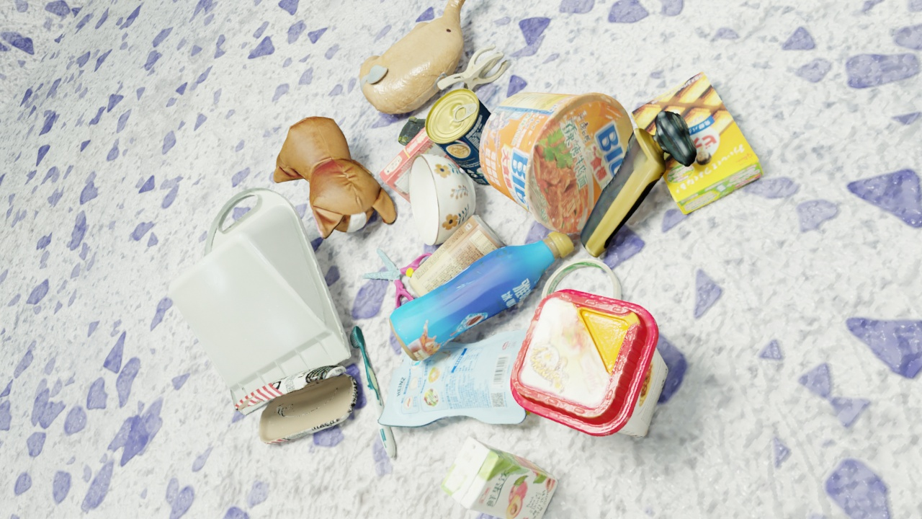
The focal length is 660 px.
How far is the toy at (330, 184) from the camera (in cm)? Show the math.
Endpoints: (311, 116), (391, 224)
Physical span ≈ 19.1 cm
Apparent span = √((391 − 311)² + (224 − 116)²) = 134 px
Distance = focal length × physical span ÷ apparent span = 660 × 19.1 ÷ 134 = 94.1 cm
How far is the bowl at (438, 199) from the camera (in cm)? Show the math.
Endpoints: (437, 155), (437, 245)
Physical span ≈ 11.3 cm
Apparent span = 245 − 155 = 90 px
Distance = focal length × physical span ÷ apparent span = 660 × 11.3 ÷ 90 = 82.9 cm
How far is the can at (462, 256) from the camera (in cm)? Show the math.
Endpoints: (408, 281), (491, 228)
Physical span ≈ 11.8 cm
Apparent span = √((491 − 408)² + (281 − 228)²) = 98 px
Distance = focal length × physical span ÷ apparent span = 660 × 11.8 ÷ 98 = 79.5 cm
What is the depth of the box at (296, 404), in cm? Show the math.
Endpoints: (239, 411), (347, 374)
Physical span ≈ 14.4 cm
Apparent span = √((347 − 239)² + (411 − 374)²) = 114 px
Distance = focal length × physical span ÷ apparent span = 660 × 14.4 ÷ 114 = 83.4 cm
